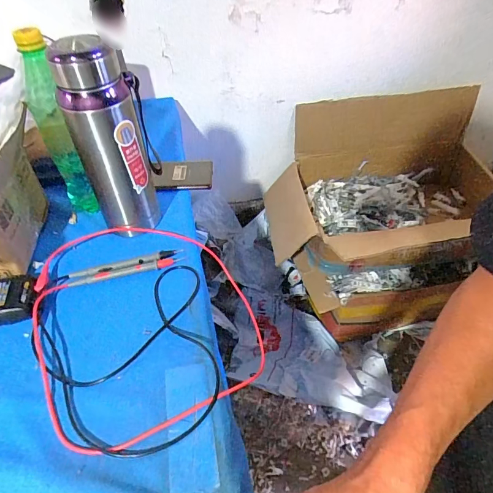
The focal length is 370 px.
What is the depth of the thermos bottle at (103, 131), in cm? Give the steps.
Endpoints: (72, 34), (143, 227)
Physical size ~ 25.4 cm
Apparent size = sqrt((143 - 72)**2 + (227 - 34)**2) = 206 px
Distance = focal length * physical size / apparent size = 370 * 25.4 / 206 = 45.6 cm
